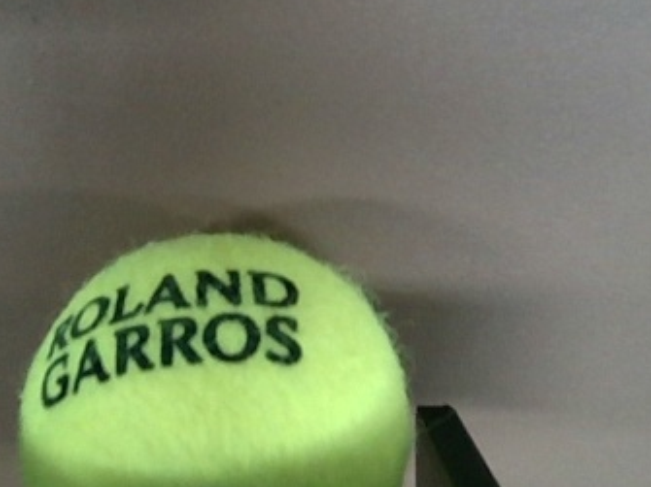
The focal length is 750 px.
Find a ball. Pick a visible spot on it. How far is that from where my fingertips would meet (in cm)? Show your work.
Where the fingertips would meet: at (196, 425), depth: about 16.4 cm
Ball: at (216, 420), depth: about 10.8 cm
Forward = object depth - fingertip depth = 10.8 - 16.4 = -5.6 cm
Right of the fingertips: about 0.7 cm
Down from the fingertips: about -2.1 cm
Straight-line distance = sqrt(forward^2 + right^2 + down^2) = sqrt((-5.6)^2 + 0.7^2 + (-2.1)^2) = 6.0 cm
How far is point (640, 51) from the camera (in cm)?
13.5
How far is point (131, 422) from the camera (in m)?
0.108
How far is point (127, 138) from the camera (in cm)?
14.5
